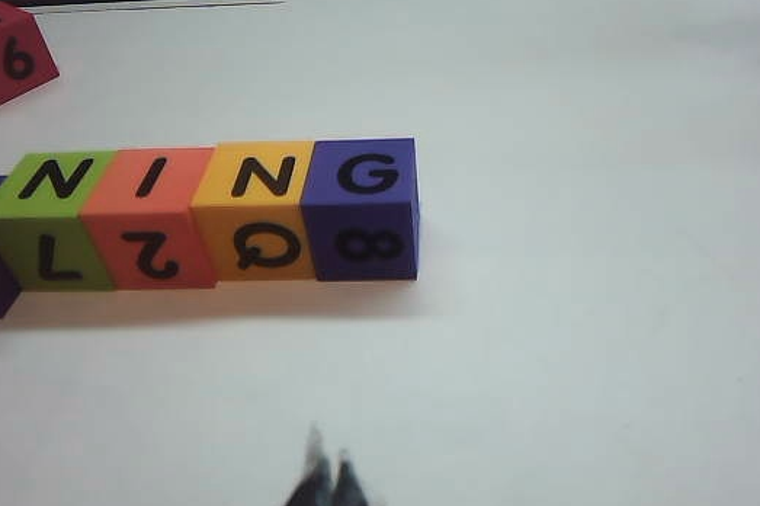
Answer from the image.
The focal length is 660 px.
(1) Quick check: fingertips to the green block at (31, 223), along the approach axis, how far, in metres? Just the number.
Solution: 0.203
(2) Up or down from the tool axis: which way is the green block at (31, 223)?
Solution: down
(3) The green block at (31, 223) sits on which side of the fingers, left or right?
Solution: left
